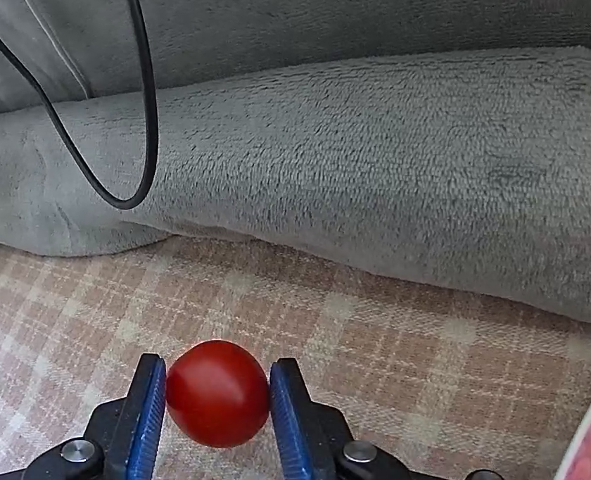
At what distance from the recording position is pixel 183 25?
0.481 feet

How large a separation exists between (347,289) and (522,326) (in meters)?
0.067

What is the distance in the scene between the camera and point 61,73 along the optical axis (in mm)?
190

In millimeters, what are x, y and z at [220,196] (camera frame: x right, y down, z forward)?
(-25, -15, 143)

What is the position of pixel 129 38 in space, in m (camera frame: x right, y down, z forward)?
(-0.067, -0.087, 0.161)

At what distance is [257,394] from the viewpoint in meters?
0.115

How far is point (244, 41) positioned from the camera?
14.6 cm

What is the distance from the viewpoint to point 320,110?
0.120 metres

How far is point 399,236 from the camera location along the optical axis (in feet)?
0.417

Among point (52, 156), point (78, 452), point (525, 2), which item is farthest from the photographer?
point (52, 156)

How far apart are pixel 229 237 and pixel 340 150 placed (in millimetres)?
82

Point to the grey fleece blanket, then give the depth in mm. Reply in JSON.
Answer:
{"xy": [386, 166], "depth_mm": 112}

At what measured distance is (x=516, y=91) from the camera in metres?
0.096

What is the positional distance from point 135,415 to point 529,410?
0.378 ft

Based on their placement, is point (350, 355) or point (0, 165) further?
point (0, 165)

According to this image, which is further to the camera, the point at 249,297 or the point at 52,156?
the point at 52,156

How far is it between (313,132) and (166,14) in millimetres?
79

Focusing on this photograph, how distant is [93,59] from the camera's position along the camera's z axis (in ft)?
0.579
